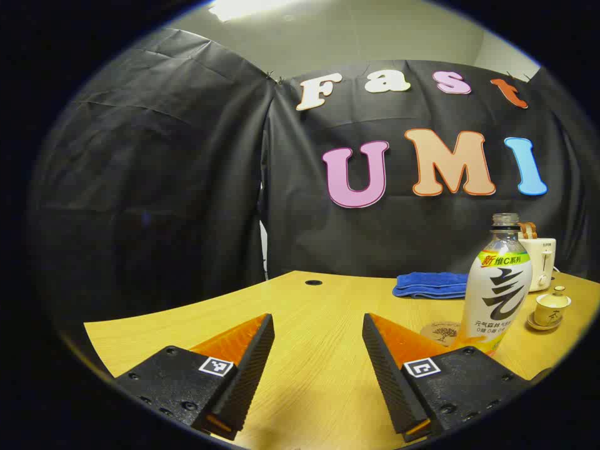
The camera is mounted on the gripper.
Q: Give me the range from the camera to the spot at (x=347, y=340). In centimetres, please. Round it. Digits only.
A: 26
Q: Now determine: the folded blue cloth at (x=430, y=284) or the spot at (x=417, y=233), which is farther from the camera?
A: spot at (x=417, y=233)
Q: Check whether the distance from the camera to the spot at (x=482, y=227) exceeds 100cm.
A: Nope
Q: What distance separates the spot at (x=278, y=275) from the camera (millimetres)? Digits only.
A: 1023
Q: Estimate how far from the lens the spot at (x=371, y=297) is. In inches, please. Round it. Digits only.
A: 18
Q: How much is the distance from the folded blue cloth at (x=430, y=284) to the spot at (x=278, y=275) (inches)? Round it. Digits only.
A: 30
